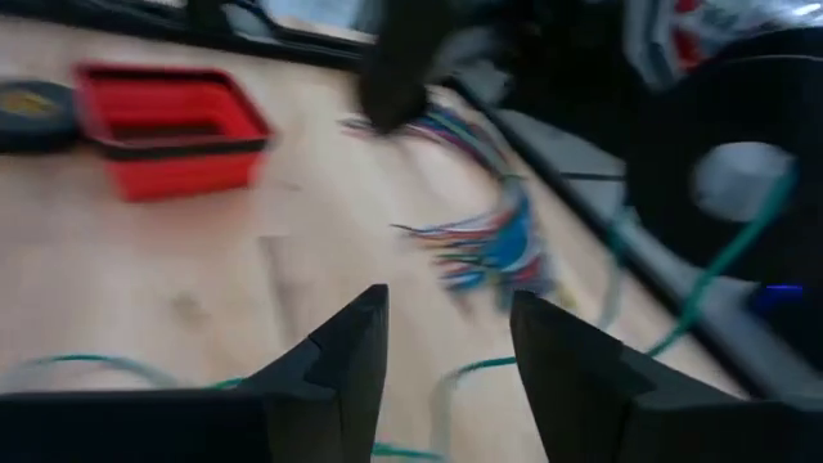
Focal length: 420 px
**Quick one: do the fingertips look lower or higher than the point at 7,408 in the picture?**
Higher

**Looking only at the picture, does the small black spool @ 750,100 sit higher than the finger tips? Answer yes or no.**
Yes

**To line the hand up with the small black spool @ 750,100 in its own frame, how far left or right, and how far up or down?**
3.1 in to the right, then 2.0 in up

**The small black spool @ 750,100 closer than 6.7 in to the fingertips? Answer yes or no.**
Yes

